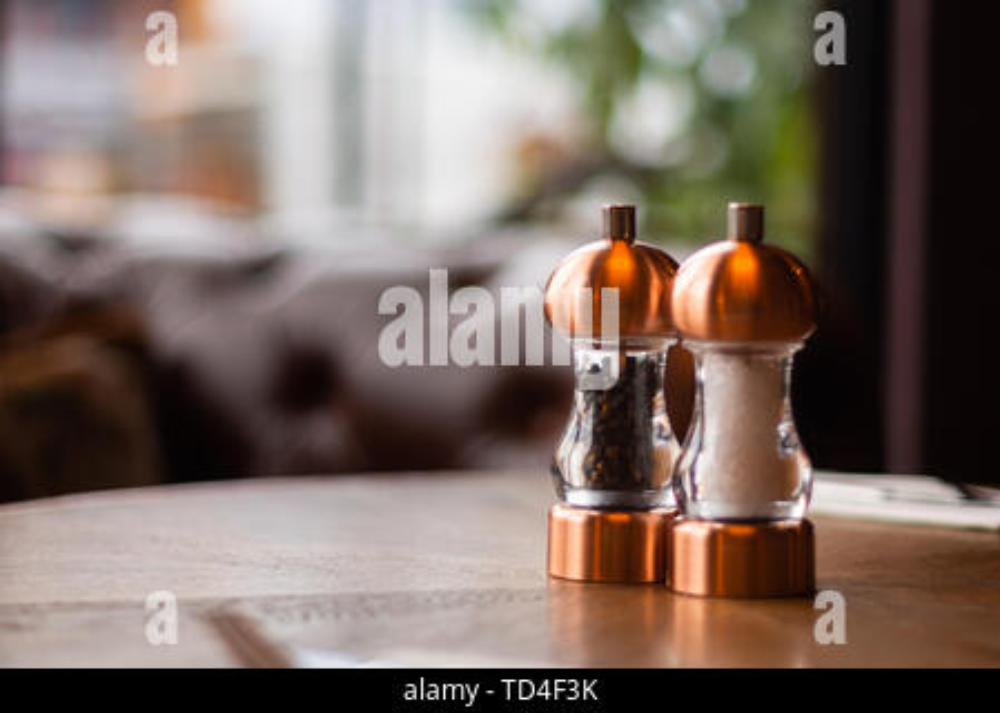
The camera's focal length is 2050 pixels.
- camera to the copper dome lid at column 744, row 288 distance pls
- 29.9 inches
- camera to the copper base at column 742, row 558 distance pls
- 30.3 inches
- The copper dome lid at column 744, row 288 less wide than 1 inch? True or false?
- False
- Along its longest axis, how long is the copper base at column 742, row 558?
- 2.1 inches
